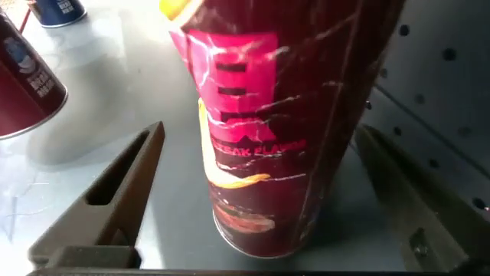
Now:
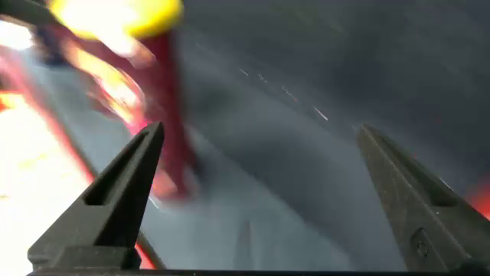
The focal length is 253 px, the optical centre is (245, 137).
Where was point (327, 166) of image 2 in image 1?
out of view
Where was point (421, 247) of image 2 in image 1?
on the gripper
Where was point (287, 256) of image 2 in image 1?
out of view
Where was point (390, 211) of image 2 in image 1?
on the gripper
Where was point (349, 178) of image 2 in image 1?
out of view
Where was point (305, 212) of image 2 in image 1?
out of view
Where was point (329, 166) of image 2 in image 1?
out of view
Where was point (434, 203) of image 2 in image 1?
on the gripper
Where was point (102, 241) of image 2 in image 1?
on the gripper
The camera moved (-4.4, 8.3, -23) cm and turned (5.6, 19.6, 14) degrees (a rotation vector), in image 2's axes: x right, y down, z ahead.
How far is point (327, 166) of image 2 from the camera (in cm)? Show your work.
In image 1: out of view, so can't triangulate
Depth by eye ≈ 32.0 cm
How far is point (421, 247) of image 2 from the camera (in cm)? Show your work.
In image 1: it moves with the camera, so can't triangulate
Depth by eye ≈ 7.9 cm
